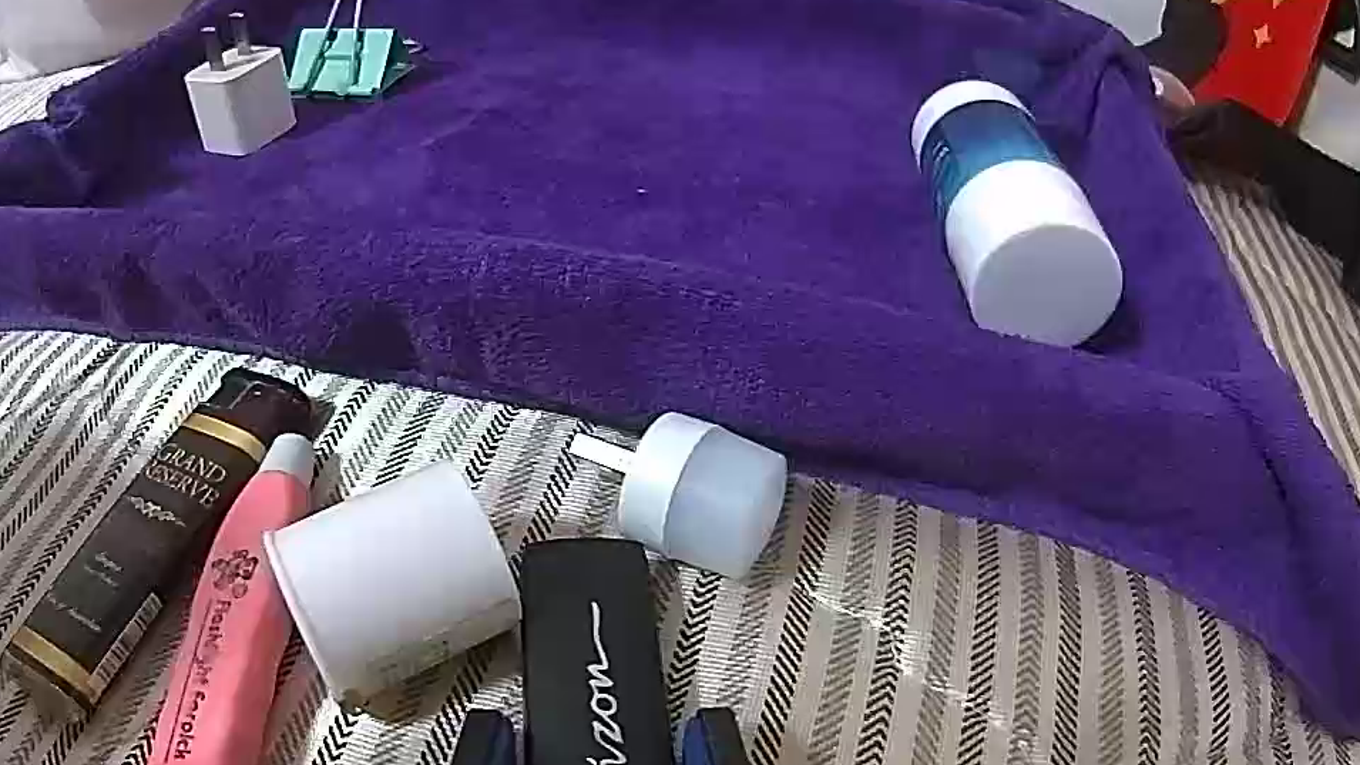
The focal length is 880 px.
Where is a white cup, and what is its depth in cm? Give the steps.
Pixel: (396, 581)
Endpoints: (299, 633), (500, 542)
Apparent size = √((500 − 299)² + (633 − 542)²) = 221 px
True size ≈ 3.1 cm
Depth = focal length × true size / apparent size = 880 × 3.1 / 221 = 12.3 cm
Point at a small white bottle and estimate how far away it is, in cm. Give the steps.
Pixel: (702, 496)
Endpoints: (645, 546), (700, 420)
Apparent size = √((700 − 645)² + (546 − 420)²) = 137 px
True size ≈ 2.2 cm
Depth = focal length × true size / apparent size = 880 × 2.2 / 137 = 14.1 cm
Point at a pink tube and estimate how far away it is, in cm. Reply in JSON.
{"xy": [218, 674], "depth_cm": 12.3}
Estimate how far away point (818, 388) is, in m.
0.14
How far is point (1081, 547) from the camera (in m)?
0.15
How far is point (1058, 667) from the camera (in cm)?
13.1
